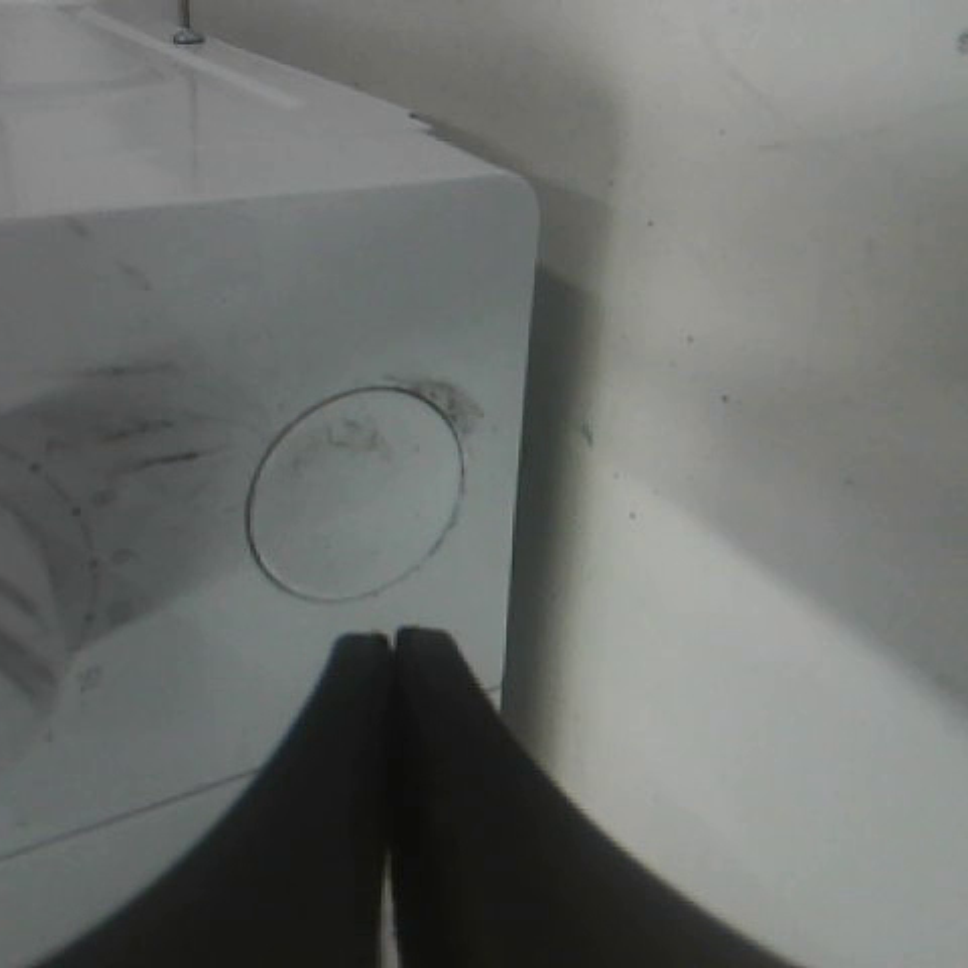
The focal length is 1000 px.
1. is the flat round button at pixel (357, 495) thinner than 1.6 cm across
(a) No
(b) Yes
(a) No
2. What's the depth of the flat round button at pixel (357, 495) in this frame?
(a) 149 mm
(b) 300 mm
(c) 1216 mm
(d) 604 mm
(a) 149 mm
